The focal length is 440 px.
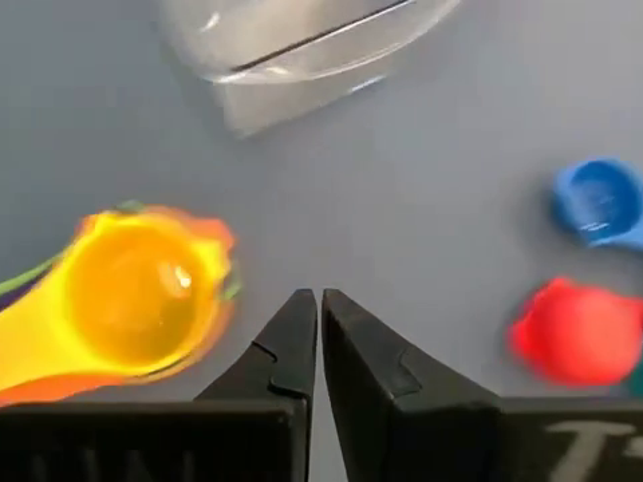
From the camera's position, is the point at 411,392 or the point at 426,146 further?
the point at 426,146

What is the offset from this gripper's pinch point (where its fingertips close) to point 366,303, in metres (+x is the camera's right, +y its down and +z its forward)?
(0.026, 0.021, 0.170)

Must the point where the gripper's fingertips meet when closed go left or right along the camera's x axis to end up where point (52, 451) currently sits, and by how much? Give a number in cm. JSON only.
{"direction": "left", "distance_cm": 2.3}

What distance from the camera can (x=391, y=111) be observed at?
0.305m

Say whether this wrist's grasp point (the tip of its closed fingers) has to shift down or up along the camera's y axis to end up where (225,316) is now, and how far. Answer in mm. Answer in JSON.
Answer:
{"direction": "down", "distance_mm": 28}

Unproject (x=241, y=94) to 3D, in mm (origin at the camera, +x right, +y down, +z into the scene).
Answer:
(-54, -99, 290)

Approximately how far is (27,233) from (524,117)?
34.2cm

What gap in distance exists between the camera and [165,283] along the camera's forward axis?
0.212 m

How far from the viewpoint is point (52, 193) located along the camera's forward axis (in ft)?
0.874

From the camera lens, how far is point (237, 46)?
29.8cm

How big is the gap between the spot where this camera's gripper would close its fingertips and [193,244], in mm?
115

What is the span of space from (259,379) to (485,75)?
31.7 cm

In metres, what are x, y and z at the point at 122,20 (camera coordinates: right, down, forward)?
(-0.139, -0.154, 0.293)

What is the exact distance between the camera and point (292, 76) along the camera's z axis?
0.201 m

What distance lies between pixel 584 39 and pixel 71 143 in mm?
372

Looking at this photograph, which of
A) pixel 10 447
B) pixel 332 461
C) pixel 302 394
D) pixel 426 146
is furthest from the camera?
pixel 426 146

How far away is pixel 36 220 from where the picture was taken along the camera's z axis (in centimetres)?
26.2

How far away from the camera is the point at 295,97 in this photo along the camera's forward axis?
0.295 metres

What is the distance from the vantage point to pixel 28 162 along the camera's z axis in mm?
268

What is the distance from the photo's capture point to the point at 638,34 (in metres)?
0.341

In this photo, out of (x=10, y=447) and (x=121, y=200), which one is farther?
(x=121, y=200)

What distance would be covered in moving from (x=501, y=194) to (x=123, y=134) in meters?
0.256

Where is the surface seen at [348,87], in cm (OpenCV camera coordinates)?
(1.8, -10.6, 30.3)

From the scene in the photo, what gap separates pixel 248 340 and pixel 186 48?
201 mm

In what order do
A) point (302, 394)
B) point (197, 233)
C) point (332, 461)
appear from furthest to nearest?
point (332, 461), point (197, 233), point (302, 394)

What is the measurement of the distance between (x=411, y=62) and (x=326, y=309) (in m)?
0.267

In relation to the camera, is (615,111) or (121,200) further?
(615,111)
